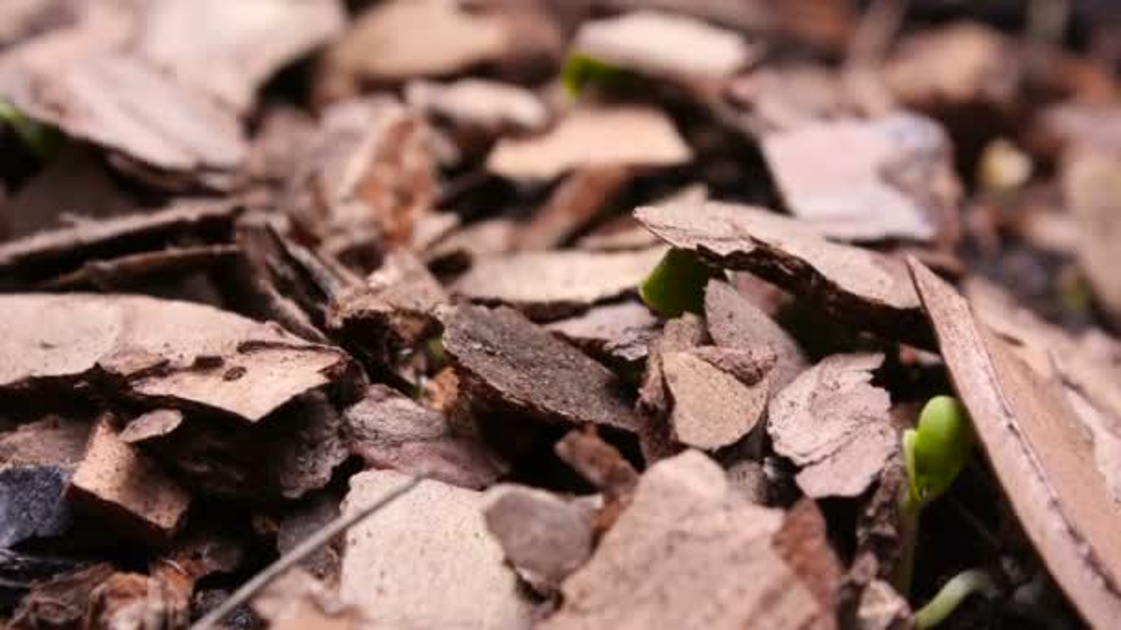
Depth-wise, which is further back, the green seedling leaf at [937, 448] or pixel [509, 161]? pixel [509, 161]
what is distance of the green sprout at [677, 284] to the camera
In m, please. about 0.166 meters
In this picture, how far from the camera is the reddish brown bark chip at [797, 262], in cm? about 16.3 centimeters
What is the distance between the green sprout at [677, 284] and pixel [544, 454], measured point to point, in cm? about 2.2 centimeters
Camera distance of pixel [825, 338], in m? about 0.169 meters
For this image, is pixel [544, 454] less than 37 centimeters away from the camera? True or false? true
